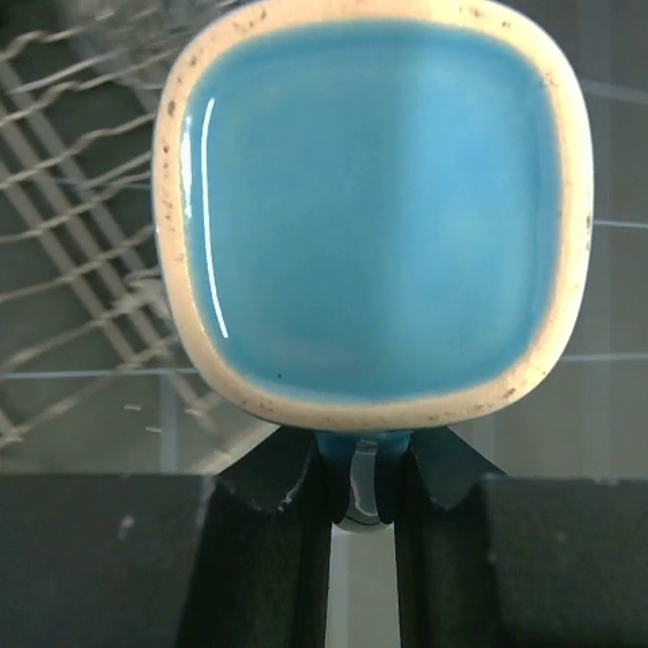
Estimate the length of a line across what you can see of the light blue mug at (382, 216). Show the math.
Real size ~ 6.3 cm
Opposite edges: (155, 216), (591, 216)
Size in pixels = 591 - 155 = 436 px
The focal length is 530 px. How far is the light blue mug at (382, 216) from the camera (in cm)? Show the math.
Distance = focal length * real size / size in pixels = 530 * 6.3 / 436 = 7.7 cm
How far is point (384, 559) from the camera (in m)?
0.35
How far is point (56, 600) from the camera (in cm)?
3.0
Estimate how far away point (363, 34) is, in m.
0.07
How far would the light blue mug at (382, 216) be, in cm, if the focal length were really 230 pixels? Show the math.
Distance = focal length * real size / size in pixels = 230 * 6.3 / 436 = 3.3 cm
